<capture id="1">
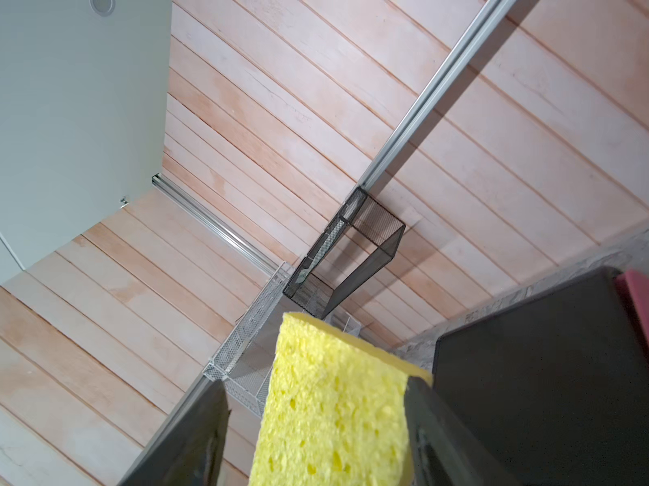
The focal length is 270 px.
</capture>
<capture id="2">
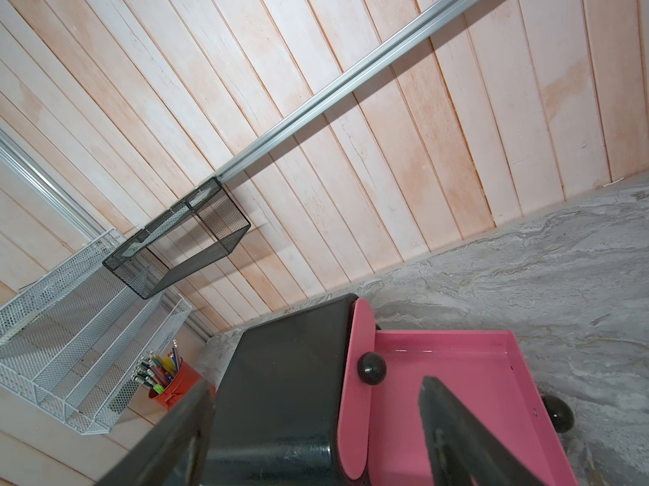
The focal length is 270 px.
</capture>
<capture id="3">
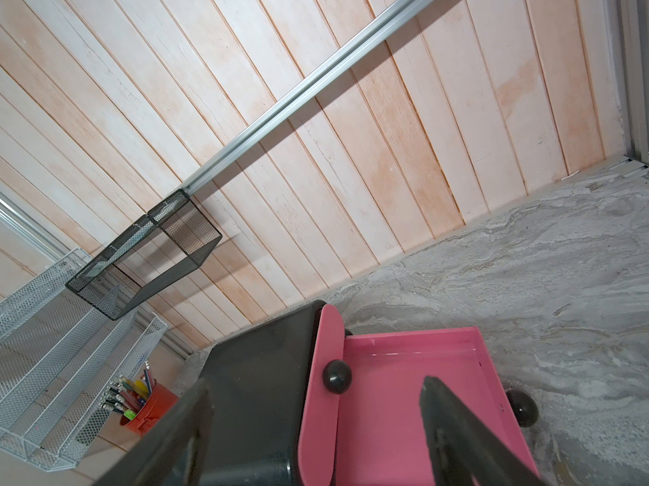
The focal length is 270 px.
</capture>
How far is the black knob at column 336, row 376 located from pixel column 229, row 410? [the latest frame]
12.9 cm
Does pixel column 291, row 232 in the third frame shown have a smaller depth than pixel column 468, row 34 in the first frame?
no
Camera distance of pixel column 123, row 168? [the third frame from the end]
76.7 cm
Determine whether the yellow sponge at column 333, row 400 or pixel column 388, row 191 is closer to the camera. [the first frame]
the yellow sponge at column 333, row 400
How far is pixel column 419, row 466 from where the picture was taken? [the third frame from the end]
8.3 cm
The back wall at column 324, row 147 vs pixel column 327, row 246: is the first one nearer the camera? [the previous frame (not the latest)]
yes
